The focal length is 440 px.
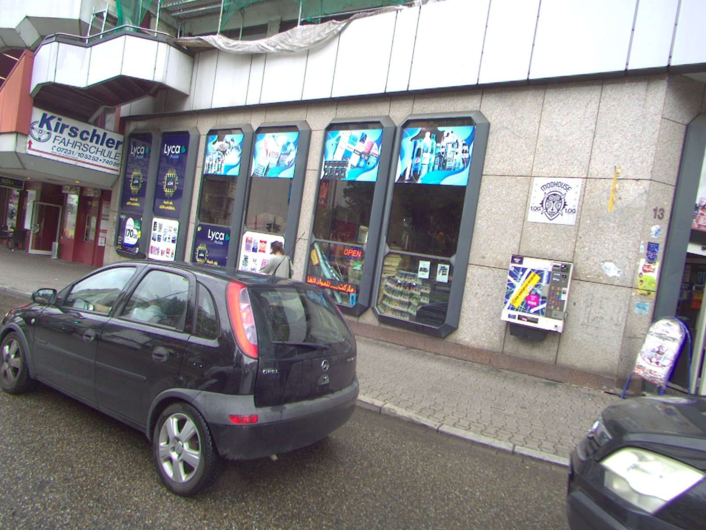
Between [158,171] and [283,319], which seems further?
[158,171]

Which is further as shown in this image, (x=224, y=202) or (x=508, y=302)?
(x=224, y=202)

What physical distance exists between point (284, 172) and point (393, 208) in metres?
2.94

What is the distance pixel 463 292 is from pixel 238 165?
652cm

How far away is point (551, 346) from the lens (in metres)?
6.79

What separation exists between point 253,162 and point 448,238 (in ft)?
29.6

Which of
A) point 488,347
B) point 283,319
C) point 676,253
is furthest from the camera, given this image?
point 488,347

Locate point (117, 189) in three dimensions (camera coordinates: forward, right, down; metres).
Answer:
(14.52, -7.81, -2.40)

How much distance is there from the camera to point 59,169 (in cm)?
1310

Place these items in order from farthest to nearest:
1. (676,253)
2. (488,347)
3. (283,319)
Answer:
(488,347), (676,253), (283,319)

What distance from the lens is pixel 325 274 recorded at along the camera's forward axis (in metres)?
9.34

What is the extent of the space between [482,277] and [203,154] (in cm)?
842

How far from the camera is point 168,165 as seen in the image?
1269cm

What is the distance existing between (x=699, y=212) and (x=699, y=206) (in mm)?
78

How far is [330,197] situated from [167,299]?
6677 mm

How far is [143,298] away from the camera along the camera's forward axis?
348 centimetres

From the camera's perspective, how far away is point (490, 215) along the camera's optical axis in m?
7.46

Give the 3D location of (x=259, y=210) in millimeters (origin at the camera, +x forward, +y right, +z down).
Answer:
(11011, -2363, -1307)

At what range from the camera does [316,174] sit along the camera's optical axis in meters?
9.69

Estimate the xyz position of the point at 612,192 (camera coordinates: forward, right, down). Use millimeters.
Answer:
(6460, 3831, -1022)

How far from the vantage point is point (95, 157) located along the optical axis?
13.8m

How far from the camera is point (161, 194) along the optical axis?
12.8 metres
